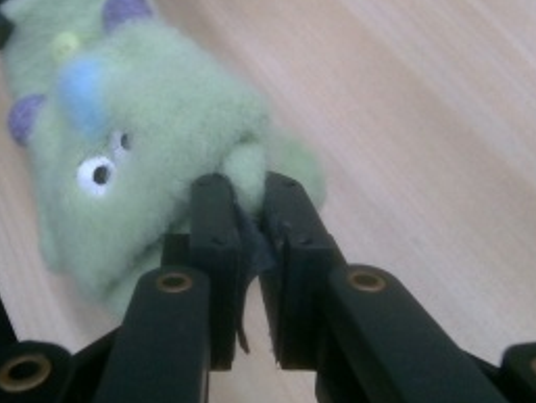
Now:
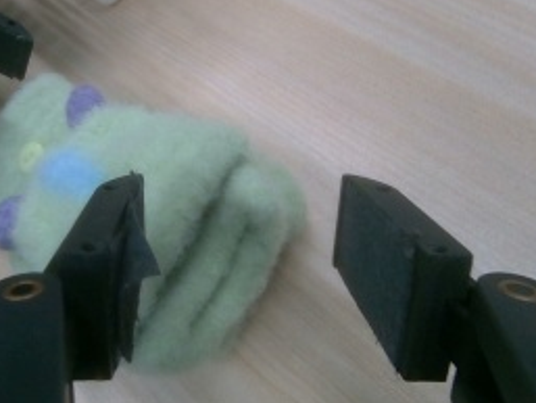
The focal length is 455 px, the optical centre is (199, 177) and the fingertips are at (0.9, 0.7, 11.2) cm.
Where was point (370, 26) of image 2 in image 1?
[417, 57]
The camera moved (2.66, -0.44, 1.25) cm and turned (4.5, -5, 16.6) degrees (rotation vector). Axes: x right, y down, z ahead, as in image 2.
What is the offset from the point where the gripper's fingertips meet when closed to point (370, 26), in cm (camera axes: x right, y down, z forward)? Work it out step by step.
Same point in image 1: (417, 57)
Lens distortion: small
Without the rotation = (417, 57) rotated by (-4.5, 5, -16.6) degrees = (422, 26)
Parallax in x = 422 − 370 = 52 px
Pixels from centre = 422 − 199 = 223 px
Depth = (focal length × move right − pixels from centre × move ahead) ÷ parallax = (455 × 2.66 − 223 × 1.25) ÷ 52 = (1210.3 − 278.75) ÷ 52 = 931.55 ÷ 52 = 17.9 cm
Right of the camera = (x − centre x) × depth ÷ focal length = (370 − 199) × 17.9 ÷ 455 = 6.7 cm
Down from the camera = (y − centre y) × depth ÷ focal length = (26 − 177) × 17.9 ÷ 455 = -5.9 cm
Offset = (right, down, depth) − fingertips = (6.7, -5.9, 17.9) − (0.9, 0.7, 11.2) = (5.8, -6.6, 6.7) cm
Between the fingers? no
